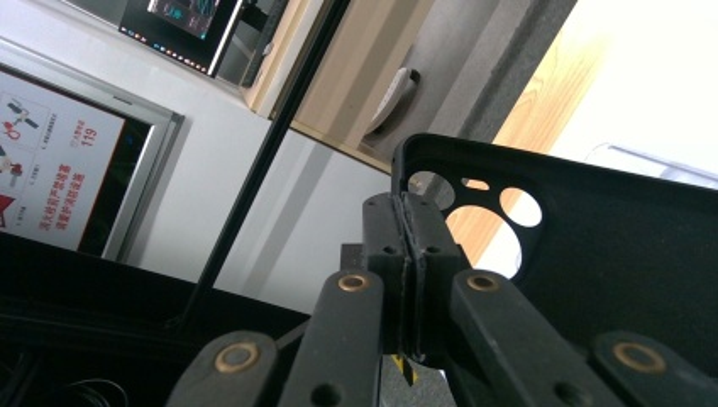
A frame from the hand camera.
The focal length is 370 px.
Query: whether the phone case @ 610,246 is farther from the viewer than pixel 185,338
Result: No.
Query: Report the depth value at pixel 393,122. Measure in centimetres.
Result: 192.0
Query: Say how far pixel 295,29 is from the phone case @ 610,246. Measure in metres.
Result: 1.201
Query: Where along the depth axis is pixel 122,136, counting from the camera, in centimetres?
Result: 109.2
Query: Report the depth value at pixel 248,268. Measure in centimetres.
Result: 141.6
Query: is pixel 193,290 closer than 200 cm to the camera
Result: Yes.
